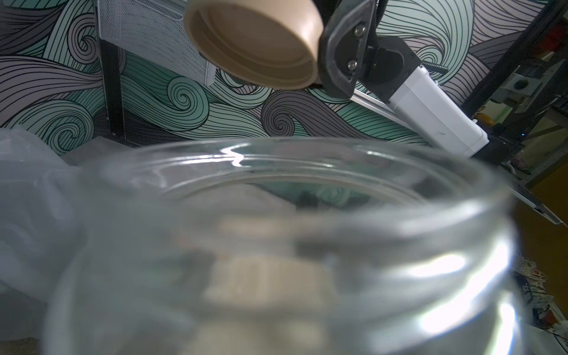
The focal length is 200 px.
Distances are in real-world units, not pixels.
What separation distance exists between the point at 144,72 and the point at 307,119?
533mm

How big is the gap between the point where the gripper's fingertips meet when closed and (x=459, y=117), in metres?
0.343

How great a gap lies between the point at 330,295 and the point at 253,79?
0.588 ft

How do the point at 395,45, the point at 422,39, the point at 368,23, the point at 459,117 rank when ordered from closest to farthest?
1. the point at 368,23
2. the point at 395,45
3. the point at 459,117
4. the point at 422,39

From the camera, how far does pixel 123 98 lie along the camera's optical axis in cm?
66.8

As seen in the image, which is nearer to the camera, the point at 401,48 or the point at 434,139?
the point at 401,48

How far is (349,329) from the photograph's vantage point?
0.492ft

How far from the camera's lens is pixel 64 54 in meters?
0.493

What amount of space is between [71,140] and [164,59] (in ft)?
1.185

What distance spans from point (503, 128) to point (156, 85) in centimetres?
84.0

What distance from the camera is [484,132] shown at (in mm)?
298

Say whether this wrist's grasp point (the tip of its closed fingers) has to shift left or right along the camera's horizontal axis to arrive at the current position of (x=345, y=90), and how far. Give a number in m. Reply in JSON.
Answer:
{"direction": "right", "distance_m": 0.056}

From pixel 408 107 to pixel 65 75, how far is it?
78.7cm

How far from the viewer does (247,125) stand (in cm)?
69.0

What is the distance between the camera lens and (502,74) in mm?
544

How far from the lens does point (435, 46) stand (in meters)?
0.539

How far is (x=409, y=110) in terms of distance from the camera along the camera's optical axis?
272 mm

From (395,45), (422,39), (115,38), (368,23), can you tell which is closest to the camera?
(368,23)

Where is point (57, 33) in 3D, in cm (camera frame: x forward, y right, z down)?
(46.3, -52.1, -32.3)

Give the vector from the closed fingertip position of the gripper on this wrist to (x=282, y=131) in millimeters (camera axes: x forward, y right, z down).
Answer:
(596, 6, -211)

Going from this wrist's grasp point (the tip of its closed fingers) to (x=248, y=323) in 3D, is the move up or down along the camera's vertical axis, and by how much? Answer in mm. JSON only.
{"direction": "down", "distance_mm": 49}

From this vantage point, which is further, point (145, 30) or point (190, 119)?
point (190, 119)

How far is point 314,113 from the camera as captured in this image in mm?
647

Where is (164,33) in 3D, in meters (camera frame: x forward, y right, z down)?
(0.501, -0.293, -0.350)

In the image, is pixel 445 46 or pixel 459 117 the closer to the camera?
pixel 459 117

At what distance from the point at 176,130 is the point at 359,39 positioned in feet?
2.350

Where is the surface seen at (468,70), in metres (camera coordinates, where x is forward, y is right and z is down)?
(0.564, 0.535, -0.295)
